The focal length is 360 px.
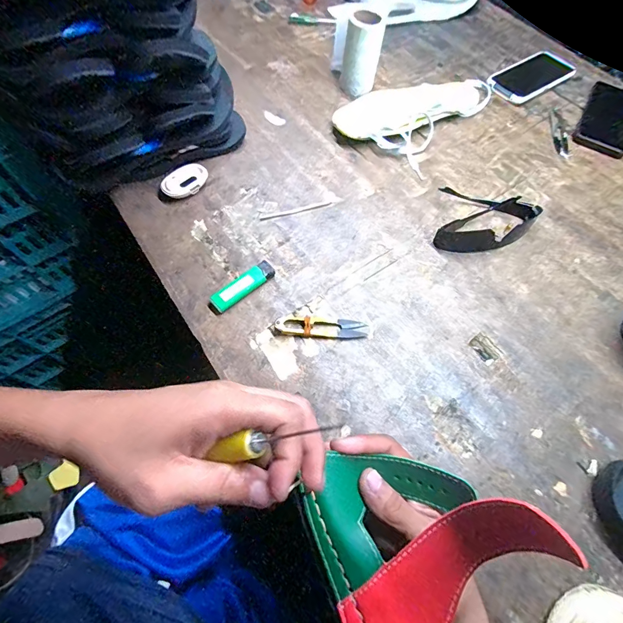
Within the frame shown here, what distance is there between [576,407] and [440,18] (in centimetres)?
72.3

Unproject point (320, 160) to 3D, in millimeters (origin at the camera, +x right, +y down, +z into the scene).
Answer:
(13, -219, 522)

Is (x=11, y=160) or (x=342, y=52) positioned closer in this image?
(x=11, y=160)

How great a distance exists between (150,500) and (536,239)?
0.510 meters

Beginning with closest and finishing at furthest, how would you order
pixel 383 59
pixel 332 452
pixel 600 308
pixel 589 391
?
pixel 332 452, pixel 589 391, pixel 600 308, pixel 383 59

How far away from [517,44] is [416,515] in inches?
32.13

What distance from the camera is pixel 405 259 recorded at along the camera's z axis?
0.449m

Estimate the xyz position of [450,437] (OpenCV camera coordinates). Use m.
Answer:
(0.137, 0.124, 0.355)

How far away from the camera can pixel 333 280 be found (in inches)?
17.05

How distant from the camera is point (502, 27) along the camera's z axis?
26.95 inches

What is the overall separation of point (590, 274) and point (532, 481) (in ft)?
0.885

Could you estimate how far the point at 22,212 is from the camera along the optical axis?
0.496m

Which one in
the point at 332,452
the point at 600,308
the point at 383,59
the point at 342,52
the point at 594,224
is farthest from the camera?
the point at 383,59

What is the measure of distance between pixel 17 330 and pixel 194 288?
1.420 feet

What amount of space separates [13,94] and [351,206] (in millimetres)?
389

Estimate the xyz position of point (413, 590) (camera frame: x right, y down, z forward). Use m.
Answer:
(0.061, 0.167, 0.214)

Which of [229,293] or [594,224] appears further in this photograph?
[594,224]

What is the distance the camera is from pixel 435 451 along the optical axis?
1.143 ft

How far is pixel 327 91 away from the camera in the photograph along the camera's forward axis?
58.5cm

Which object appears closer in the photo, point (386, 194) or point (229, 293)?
point (229, 293)

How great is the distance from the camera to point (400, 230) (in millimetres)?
468

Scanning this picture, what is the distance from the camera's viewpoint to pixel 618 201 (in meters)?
0.500

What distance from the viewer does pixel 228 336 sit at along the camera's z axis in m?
0.394
